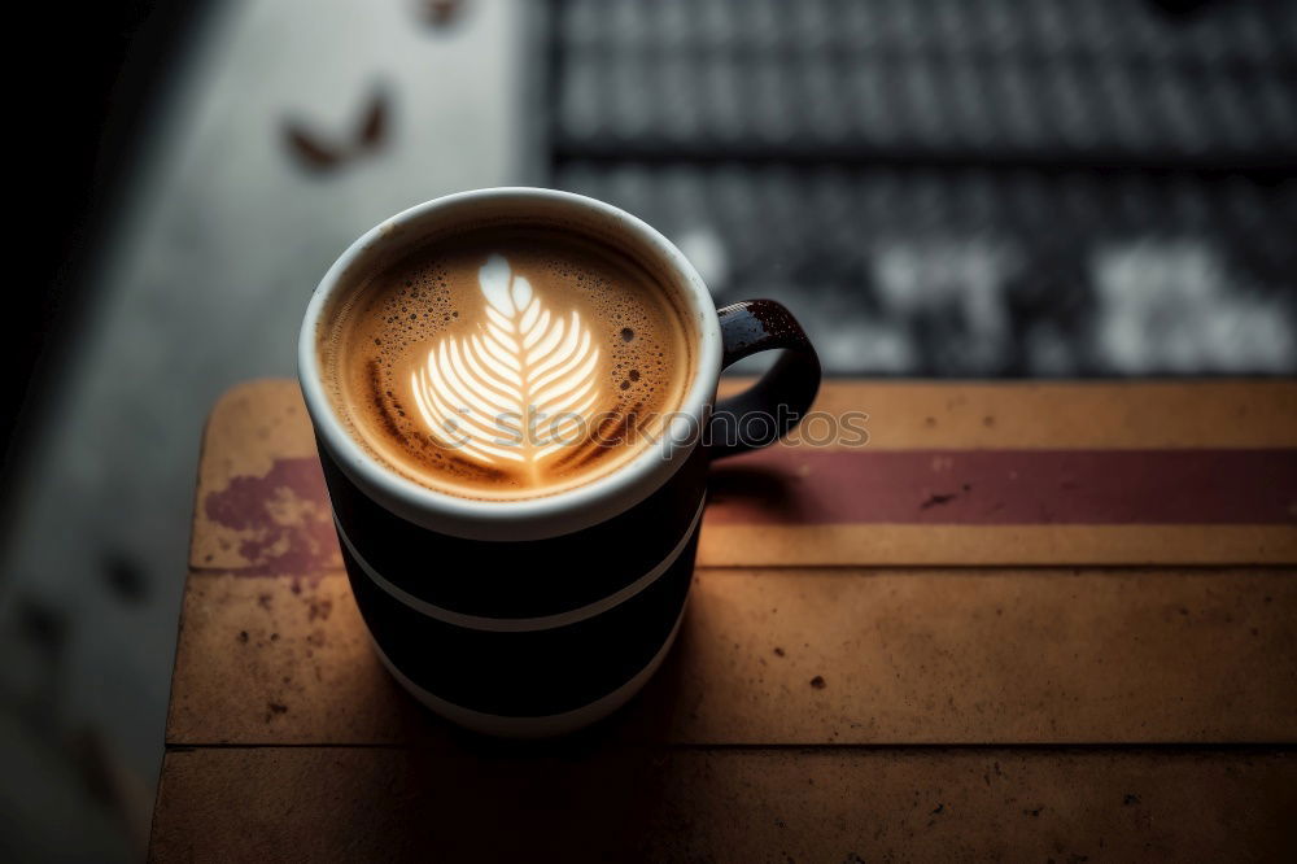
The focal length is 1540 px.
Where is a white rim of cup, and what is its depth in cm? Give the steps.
Pixel: (546, 506)
Edge pixels: (313, 420), (717, 370)
Size in the image = √((717 − 313)² + (420 − 370)²) = 407 px
Real size ≈ 7.8 cm
Depth = focal length × real size ÷ size in the image = 1540 × 7.8 ÷ 407 = 29.5 cm
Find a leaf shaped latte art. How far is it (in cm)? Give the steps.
Pixel: (511, 379)
Edge pixels: (480, 462), (540, 299)
Size in the image = √((540 − 480)² + (462 − 299)²) = 174 px
Real size ≈ 3.7 cm
Depth = focal length × real size ÷ size in the image = 1540 × 3.7 ÷ 174 = 32.7 cm
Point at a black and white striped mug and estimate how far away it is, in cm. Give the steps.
Pixel: (563, 550)
Edge pixels: (439, 710), (676, 251)
Size in the image = √((676 − 439)² + (710 − 251)²) = 517 px
Real size ≈ 10.5 cm
Depth = focal length × real size ÷ size in the image = 1540 × 10.5 ÷ 517 = 31.3 cm
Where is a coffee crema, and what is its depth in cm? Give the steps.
Pixel: (507, 361)
Edge pixels: (321, 369), (691, 353)
Size in the image = √((691 − 321)² + (369 − 353)²) = 370 px
Real size ≈ 8.0 cm
Depth = focal length × real size ÷ size in the image = 1540 × 8.0 ÷ 370 = 33.3 cm
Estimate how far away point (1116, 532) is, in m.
0.395
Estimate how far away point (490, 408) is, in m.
0.328
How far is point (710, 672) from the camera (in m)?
0.369
